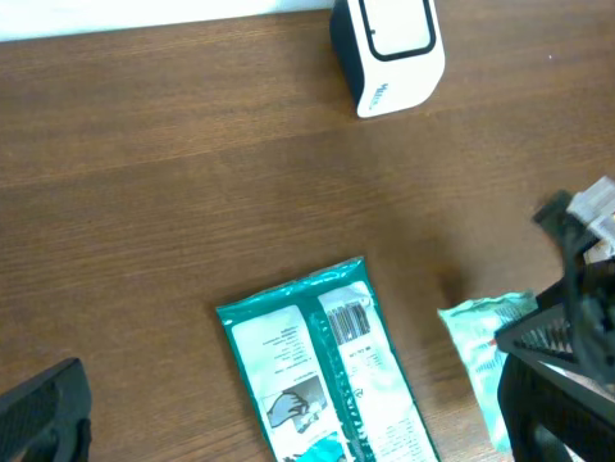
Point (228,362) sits 35.5 centimetres from the camera.
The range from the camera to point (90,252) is 35.5 centimetres.
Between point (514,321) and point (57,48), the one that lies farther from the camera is point (57,48).
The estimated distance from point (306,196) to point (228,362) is 17.0 centimetres.
